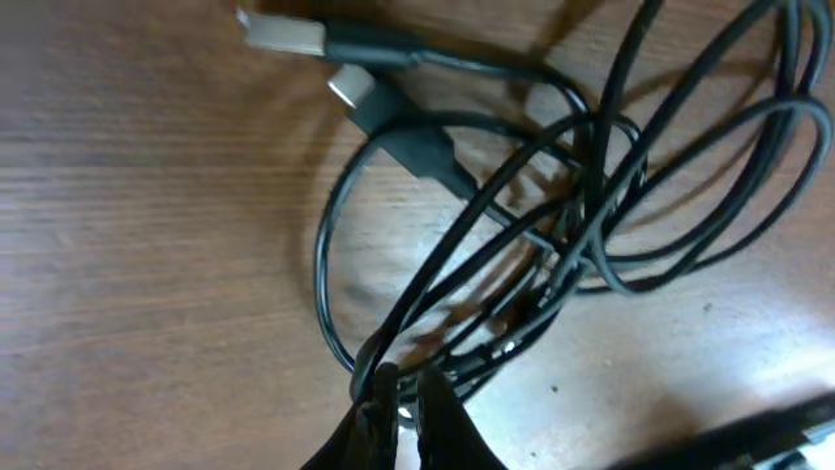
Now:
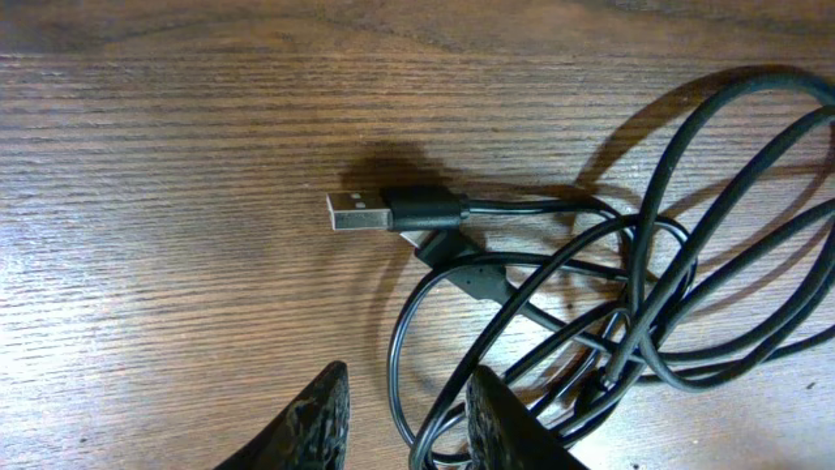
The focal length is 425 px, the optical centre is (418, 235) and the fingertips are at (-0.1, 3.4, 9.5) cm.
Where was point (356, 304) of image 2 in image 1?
[281, 177]
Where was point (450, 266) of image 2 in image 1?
[390, 130]
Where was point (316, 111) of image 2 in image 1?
out of view
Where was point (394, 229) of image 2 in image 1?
[328, 58]
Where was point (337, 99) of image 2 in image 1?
out of view
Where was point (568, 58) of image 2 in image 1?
out of view
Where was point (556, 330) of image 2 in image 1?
[506, 225]
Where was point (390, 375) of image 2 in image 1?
[317, 280]
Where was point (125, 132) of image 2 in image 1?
out of view
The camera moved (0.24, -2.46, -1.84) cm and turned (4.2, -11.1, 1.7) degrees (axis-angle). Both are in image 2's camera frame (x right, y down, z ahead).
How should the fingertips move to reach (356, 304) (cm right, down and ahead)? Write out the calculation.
Same point in image 1: (281, 177)
Lens distortion: small
With the camera's turn undone = (281, 177) rotated by (-4.2, 11.1, -1.7) degrees = (367, 213)
Parallax in y = 213 - 304 = -91 px
Pixels from centre = 213 - 235 = -22 px
Depth = (focal length · move down - pixels from centre · move ahead) / parallax = (425 · (-2.46) - (-22) · (-1.84)) / (-91) = (-1045.5 - 40.48) / (-91) = -1085.98 / (-91) = 11.9 cm
Right of the camera = (x - centre x) · depth / focal length = (356 - 418) · 11.9 / 425 = -1.7 cm
Down from the camera = (y - centre y) · depth / focal length = (304 - 235) · 11.9 / 425 = 1.9 cm
Offset = (right, down, depth) - fingertips = (-1.7, 1.9, 11.9) - (-0.1, 3.4, 9.5) = (-1.6, -1.5, 2.4) cm
Would closing now pinch that exact spot? no
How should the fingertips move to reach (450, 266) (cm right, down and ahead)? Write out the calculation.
Same point in image 1: (390, 130)
Lens distortion: small
With the camera's turn undone = (390, 130) rotated by (-4.2, 11.1, -1.7) degrees = (470, 162)
Parallax in y = 162 - 266 = -104 px
Pixels from centre = 162 - 235 = -73 px
Depth = (focal length · move down - pixels from centre · move ahead) / parallax = (425 · (-2.46) - (-73) · (-1.84)) / (-104) = (-1045.5 - 134.32) / (-104) = -1179.82 / (-104) = 11.3 cm
Right of the camera = (x - centre x) · depth / focal length = (450 - 418) · 11.3 / 425 = 0.9 cm
Down from the camera = (y - centre y) · depth / focal length = (266 - 235) · 11.3 / 425 = 0.8 cm
Offset = (right, down, depth) - fingertips = (0.9, 0.8, 11.3) - (-0.1, 3.4, 9.5) = (1.0, -2.6, 1.8) cm
Would closing now pinch that exact spot? no
